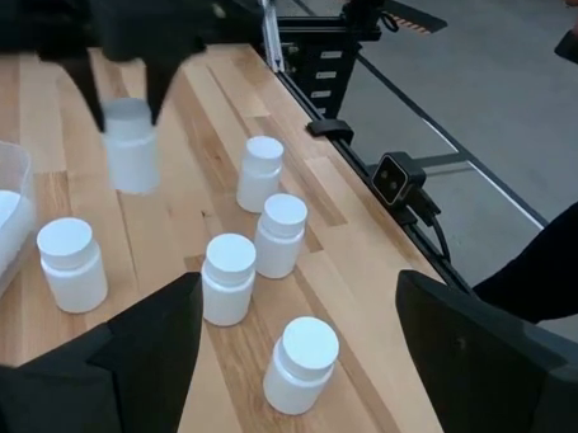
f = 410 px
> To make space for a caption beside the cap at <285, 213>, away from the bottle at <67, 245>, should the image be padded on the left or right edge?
right
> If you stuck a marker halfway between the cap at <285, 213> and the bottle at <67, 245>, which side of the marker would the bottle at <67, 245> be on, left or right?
left
